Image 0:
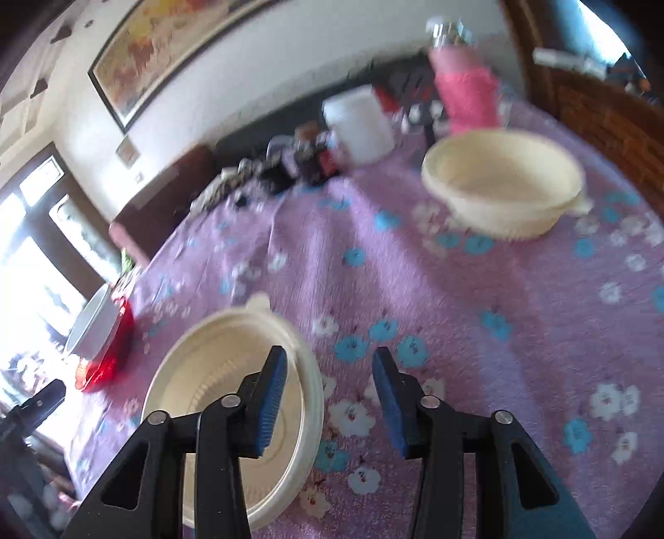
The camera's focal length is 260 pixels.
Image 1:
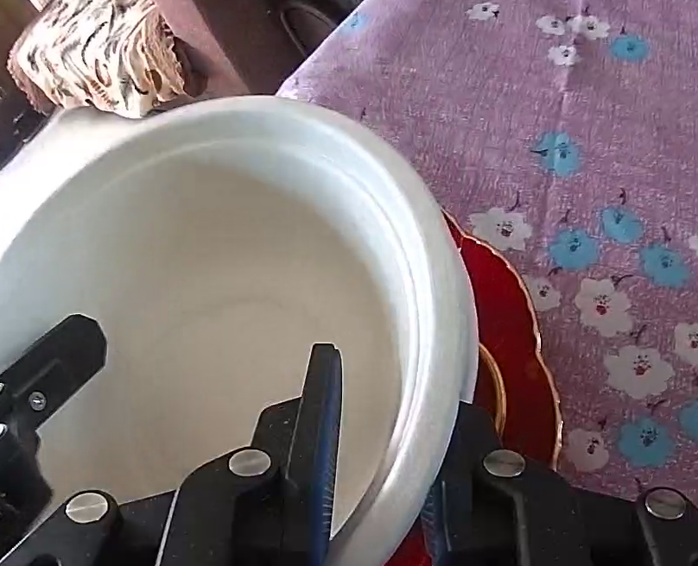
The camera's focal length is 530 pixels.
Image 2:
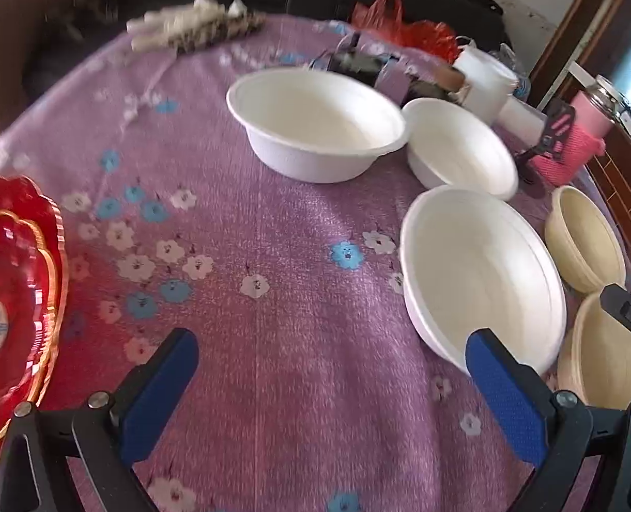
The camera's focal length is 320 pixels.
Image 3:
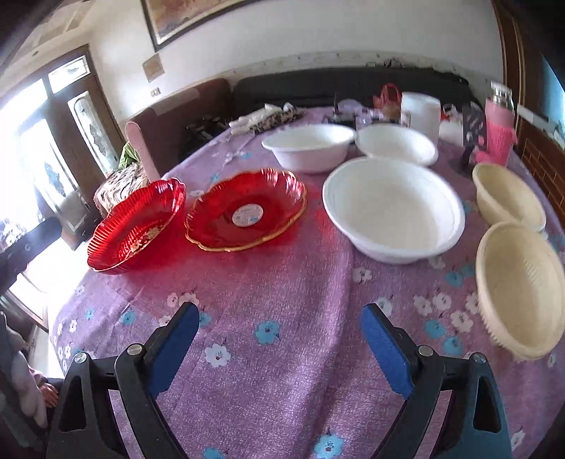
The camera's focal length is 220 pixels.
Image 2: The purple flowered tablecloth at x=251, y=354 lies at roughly 18 centimeters from the camera.
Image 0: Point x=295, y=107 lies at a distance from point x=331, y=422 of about 156 centimeters.
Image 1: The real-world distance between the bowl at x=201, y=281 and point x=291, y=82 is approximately 20 centimeters.
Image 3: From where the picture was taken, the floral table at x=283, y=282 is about 21 centimeters away.
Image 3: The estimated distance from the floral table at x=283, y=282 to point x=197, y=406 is 14 centimeters.
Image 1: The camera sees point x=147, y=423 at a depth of 17 centimeters.
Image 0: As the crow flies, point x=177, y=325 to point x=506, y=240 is 36 centimeters.
